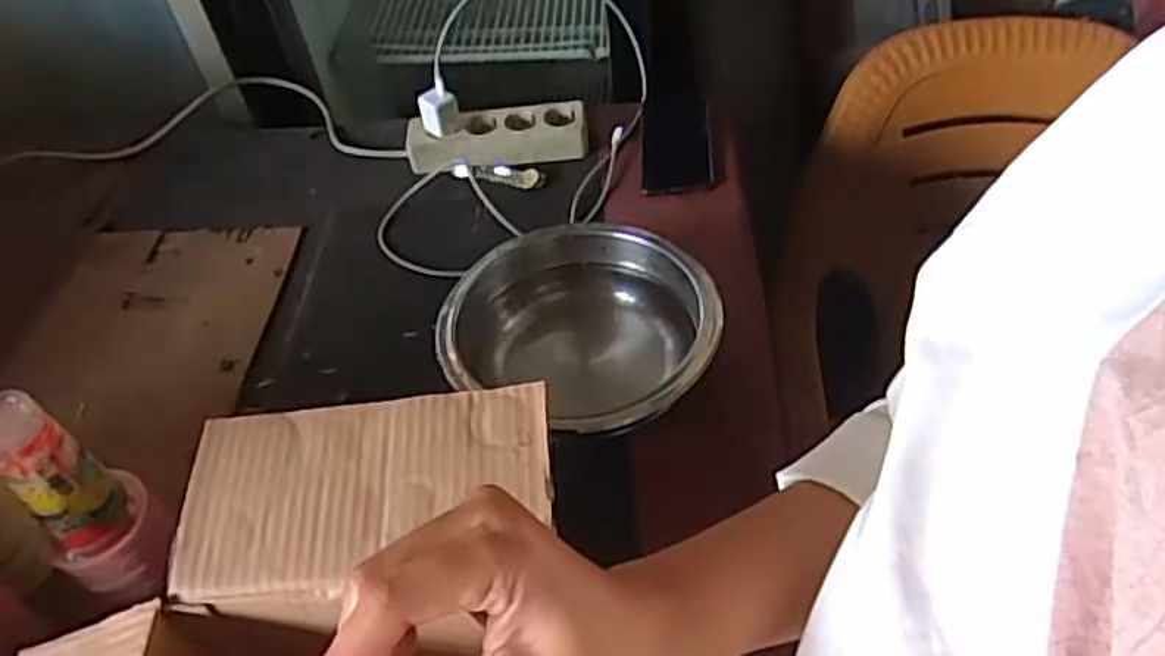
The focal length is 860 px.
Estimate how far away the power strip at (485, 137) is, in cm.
96.5
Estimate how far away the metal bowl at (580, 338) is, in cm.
72.7
